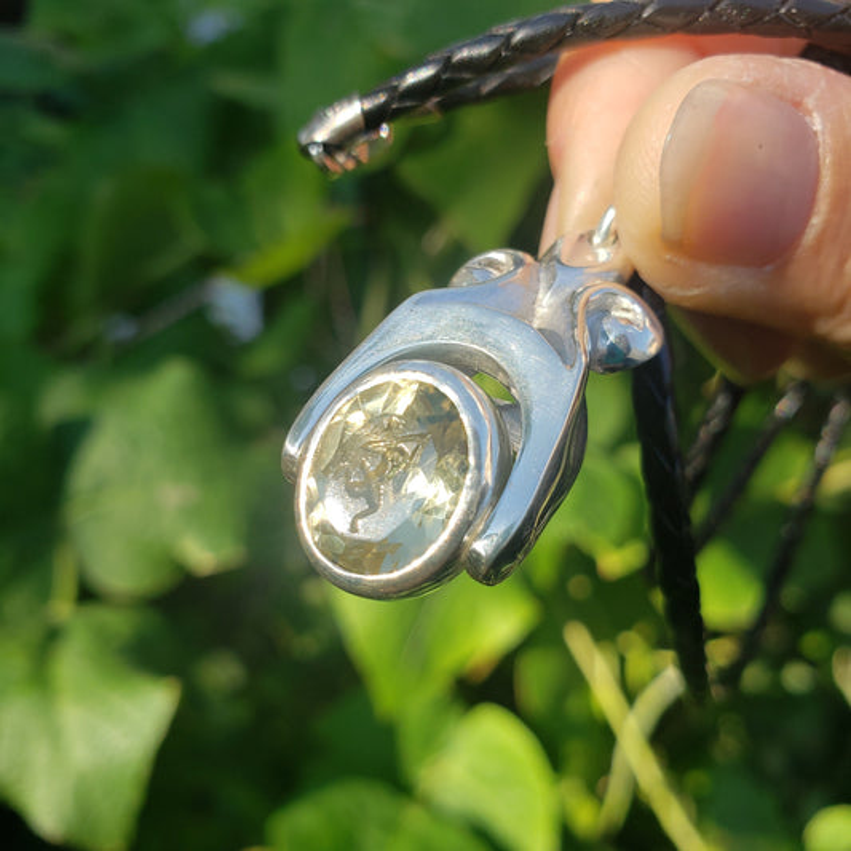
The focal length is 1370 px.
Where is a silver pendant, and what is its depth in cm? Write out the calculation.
Location: (452, 438)
Edge pixels: (321, 572), (618, 246)
Apparent size = √((618 − 321)² + (572 − 246)²) = 441 px
Actual size ≈ 3.6 cm
Depth = focal length × actual size ÷ apparent size = 1370 × 3.6 ÷ 441 = 11.2 cm
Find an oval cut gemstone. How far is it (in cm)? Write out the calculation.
Location: (385, 476)
Edge pixels: (344, 569), (428, 383)
Apparent size = √((428 − 344)² + (569 − 383)²) = 204 px
Actual size ≈ 1.6 cm
Depth = focal length × actual size ÷ apparent size = 1370 × 1.6 ÷ 204 = 10.7 cm
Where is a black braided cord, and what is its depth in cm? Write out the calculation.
Location: (668, 505)
Edge pixels: (636, 275), (696, 696)
Apparent size = √((696 − 636)² + (696 − 275)²) = 425 px
Actual size ≈ 3.9 cm
Depth = focal length × actual size ÷ apparent size = 1370 × 3.9 ÷ 425 = 12.6 cm
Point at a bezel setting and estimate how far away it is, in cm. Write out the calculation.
Location: (467, 498)
Edge pixels: (360, 594), (471, 379)
Apparent size = √((471 − 360)² + (594 − 379)²) = 242 px
Actual size ≈ 1.9 cm
Depth = focal length × actual size ÷ apparent size = 1370 × 1.9 ÷ 242 = 10.8 cm
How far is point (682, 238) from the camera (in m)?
0.123
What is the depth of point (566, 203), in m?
0.138
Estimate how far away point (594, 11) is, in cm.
12.5
